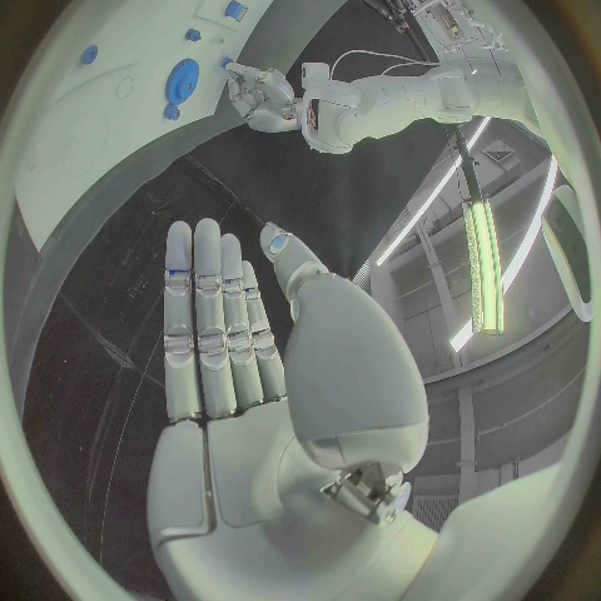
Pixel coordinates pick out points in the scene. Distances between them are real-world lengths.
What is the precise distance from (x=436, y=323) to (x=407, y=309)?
0.502 m

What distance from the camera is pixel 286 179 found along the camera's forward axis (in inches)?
32.70

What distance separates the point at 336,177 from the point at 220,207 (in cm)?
65.4

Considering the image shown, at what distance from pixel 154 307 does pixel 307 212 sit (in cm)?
88.7

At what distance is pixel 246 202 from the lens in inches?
34.32

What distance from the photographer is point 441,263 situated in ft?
5.756

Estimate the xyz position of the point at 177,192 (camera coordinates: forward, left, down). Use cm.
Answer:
(66.8, 59.6, -43.9)

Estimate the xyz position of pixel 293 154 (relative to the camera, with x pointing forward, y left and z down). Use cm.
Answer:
(75.4, 0.8, -60.4)

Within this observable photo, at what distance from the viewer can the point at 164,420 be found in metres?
0.544

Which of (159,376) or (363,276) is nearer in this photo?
(159,376)

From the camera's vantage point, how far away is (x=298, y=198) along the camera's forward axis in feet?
2.956

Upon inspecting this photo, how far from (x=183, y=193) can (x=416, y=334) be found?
2.854 m

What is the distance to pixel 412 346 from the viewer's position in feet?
6.839

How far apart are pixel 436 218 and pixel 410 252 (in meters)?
0.724

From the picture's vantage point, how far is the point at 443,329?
1.769 meters

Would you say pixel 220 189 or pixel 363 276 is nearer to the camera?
pixel 220 189

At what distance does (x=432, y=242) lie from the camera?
2.116 m

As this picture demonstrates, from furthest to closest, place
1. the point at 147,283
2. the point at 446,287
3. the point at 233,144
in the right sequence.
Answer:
the point at 446,287 → the point at 233,144 → the point at 147,283

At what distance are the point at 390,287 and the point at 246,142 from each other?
2.596m

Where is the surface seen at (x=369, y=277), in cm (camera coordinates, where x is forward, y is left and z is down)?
(207.3, -97.3, -24.0)

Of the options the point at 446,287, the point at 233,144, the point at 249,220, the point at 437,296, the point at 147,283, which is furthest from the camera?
the point at 437,296

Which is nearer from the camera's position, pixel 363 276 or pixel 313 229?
pixel 313 229

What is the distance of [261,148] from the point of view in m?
0.719
